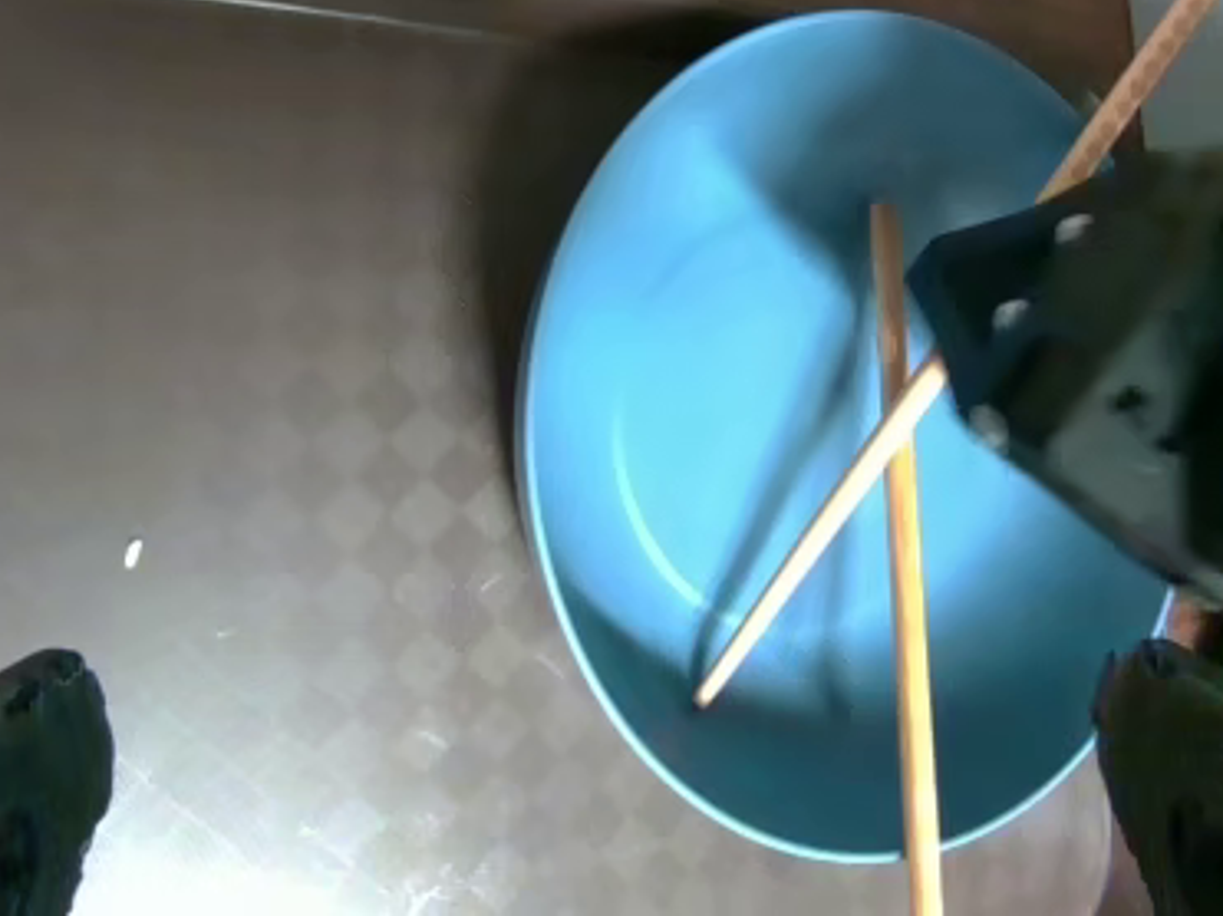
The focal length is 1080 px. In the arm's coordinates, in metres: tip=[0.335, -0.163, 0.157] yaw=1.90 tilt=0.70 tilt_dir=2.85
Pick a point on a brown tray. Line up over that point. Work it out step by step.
Brown tray: at (54, 189)
Where the gripper would land: (269, 531)
Offset right in the picture ≈ -0.048 m
Offset up in the picture ≈ 0.073 m
Picture right, in the arm's axes = (cos(yaw), sin(yaw)) = (cos(1.90), sin(1.90)) = (-0.323, 0.946)
Picture up, in the arm's axes = (-sin(yaw), cos(yaw)) = (-0.946, -0.323)
Move = offset right × picture right + offset up × picture up = -0.048 × (-0.323, 0.946) + 0.073 × (-0.946, -0.323) = (-0.054, -0.069) m
New position = tip + move = (0.335, -0.163) + (-0.054, -0.069) = (0.281, -0.232) m
Distance to move = √((-0.054)² + (-0.069)²) = 0.088 m
Lined up to begin with (within 0.02 m)? 0.088 ≥ 0.02, so no
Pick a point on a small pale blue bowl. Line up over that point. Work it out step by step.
Small pale blue bowl: at (700, 383)
Where the gripper would land: (269, 531)
Offset right in the picture ≈ 0.110 m
Offset up in the picture ≈ 0.036 m
Picture right, in the arm's axes = (cos(yaw), sin(yaw)) = (cos(1.90), sin(1.90)) = (-0.323, 0.946)
Picture up, in the arm's axes = (-sin(yaw), cos(yaw)) = (-0.946, -0.323)
Move = offset right × picture right + offset up × picture up = 0.110 × (-0.323, 0.946) + 0.036 × (-0.946, -0.323) = (-0.070, 0.092) m
New position = tip + move = (0.335, -0.163) + (-0.070, 0.092) = (0.265, -0.071) m
Distance to move = √((-0.070)² + 0.092²) = 0.116 m
Lined up to begin with (within 0.02 m)? 0.116 ≥ 0.02, so no
